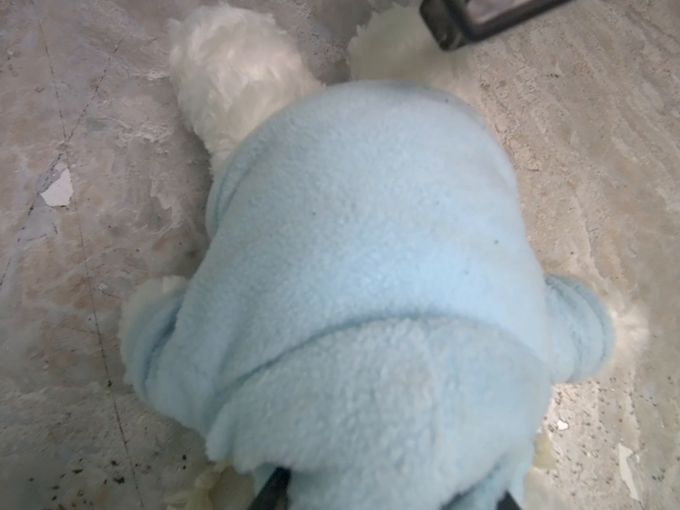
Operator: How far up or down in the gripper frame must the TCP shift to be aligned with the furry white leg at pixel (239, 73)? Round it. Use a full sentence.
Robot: The gripper's vertical error to the furry white leg at pixel (239, 73), expressed in its own frame, is 10 centimetres up.
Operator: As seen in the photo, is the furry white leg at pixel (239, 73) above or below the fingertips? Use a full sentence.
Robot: The furry white leg at pixel (239, 73) appears above the fingertips in the photo.
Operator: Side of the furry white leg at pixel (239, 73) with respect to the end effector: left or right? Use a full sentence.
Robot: Relative to my fingers, the furry white leg at pixel (239, 73) is on my left.
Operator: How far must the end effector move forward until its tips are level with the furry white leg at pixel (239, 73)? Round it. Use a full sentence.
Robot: Only counting the approach direction, the furry white leg at pixel (239, 73) is forward of the fingertip plane by 9 centimetres.
